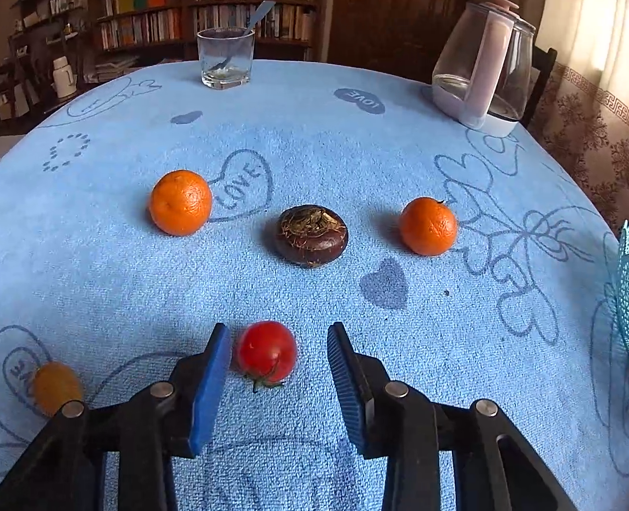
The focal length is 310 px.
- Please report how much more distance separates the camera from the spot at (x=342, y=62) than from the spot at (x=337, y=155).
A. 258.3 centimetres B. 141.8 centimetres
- B.
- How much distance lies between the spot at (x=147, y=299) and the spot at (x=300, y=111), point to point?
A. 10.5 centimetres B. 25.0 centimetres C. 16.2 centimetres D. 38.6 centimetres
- B.
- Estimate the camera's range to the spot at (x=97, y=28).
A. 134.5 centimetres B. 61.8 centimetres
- A.
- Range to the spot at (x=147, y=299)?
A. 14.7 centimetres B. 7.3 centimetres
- A.
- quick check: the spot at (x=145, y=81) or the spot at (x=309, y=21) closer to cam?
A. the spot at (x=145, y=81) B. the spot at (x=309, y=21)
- A.
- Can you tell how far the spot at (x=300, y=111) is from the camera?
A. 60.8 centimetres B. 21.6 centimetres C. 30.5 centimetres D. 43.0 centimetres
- C.
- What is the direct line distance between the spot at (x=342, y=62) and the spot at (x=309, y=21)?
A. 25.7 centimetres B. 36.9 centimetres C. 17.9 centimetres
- B.
